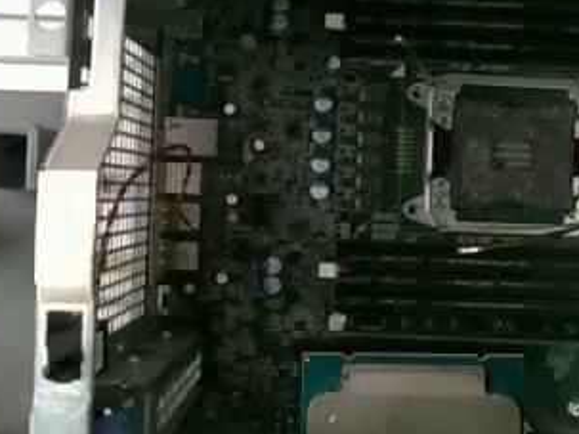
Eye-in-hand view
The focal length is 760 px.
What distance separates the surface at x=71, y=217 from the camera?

Somewhere near 21.9 cm.

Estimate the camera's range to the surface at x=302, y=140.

Roughly 36.3 cm.

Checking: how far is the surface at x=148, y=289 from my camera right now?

Estimated at 33.6 cm.

